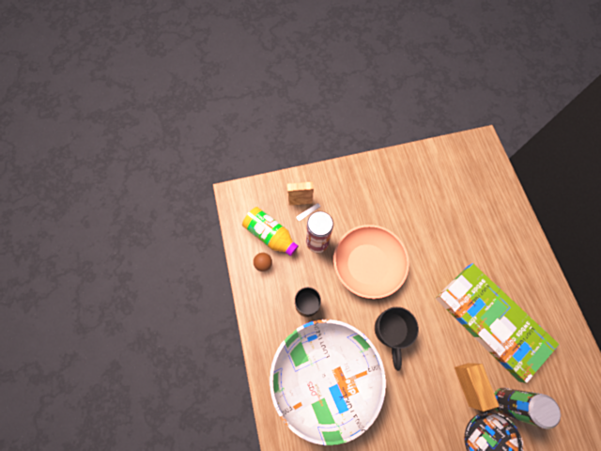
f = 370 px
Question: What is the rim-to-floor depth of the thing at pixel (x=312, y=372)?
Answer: 3.1 inches

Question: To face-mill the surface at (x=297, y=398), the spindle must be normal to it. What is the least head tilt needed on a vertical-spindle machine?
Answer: 36°

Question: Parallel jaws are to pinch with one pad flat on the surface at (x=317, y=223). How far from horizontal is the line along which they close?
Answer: 90°

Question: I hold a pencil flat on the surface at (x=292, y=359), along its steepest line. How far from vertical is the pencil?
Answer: 50°

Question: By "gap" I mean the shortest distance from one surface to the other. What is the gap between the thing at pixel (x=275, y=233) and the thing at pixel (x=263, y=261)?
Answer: 0.5 inches

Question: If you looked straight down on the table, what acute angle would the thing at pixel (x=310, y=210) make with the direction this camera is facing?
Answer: 54°

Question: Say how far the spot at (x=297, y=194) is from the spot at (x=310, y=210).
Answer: 2.6 inches

